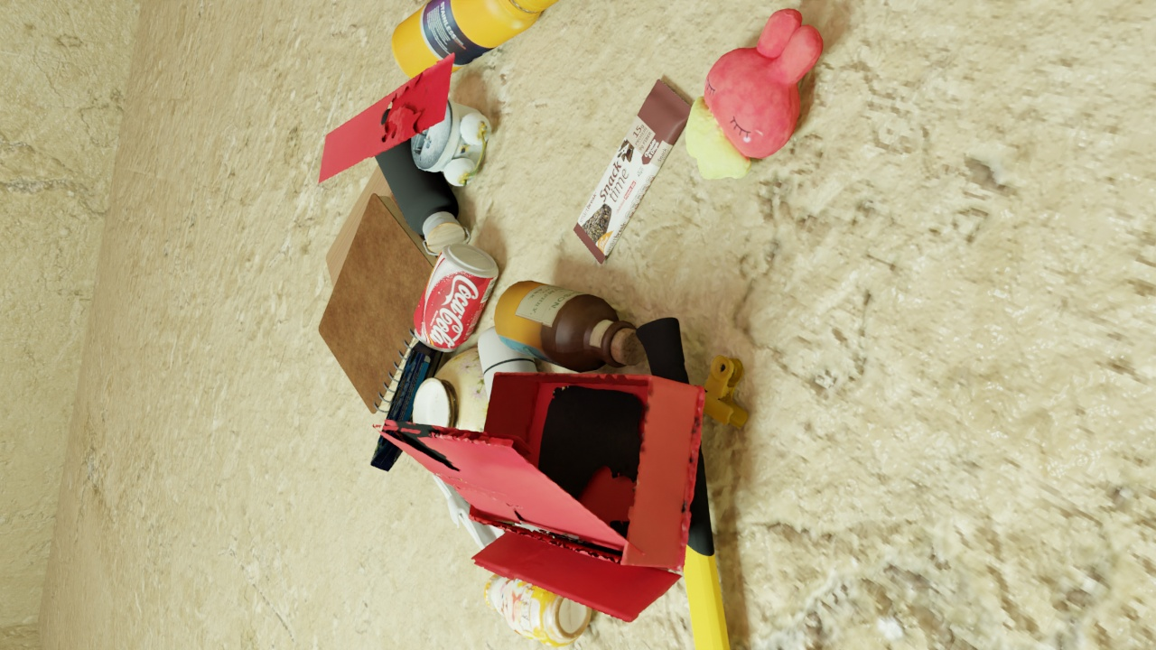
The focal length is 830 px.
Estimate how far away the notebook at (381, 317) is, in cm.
99.7
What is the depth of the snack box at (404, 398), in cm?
92.0
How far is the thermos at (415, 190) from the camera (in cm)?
94.8
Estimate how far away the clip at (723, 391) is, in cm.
62.0
